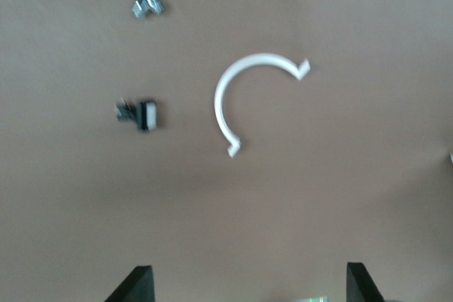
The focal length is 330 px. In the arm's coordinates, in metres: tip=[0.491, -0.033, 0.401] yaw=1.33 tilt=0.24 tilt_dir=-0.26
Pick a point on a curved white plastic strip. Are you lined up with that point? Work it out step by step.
Curved white plastic strip: at (259, 59)
Where the gripper would land: (267, 105)
Gap right in the image ≈ -0.010 m
Gap up in the image ≈ 0.076 m
Image right, in the arm's axes = (cos(yaw), sin(yaw)) = (cos(1.33), sin(1.33)) = (0.238, 0.971)
Image up, in the arm's axes = (-sin(yaw), cos(yaw)) = (-0.971, 0.238)
Move = gap right · image right + gap up · image up = -0.010 · (0.238, 0.971) + 0.076 · (-0.971, 0.238) = (-0.076, 0.008) m
Goal = tip + move = (0.491, -0.033) + (-0.076, 0.008) = (0.415, -0.025) m
Distance to move = √((-0.076)² + 0.008²) = 0.076 m
Lined up (within 0.02 m)? 0.076 ≥ 0.02, so no
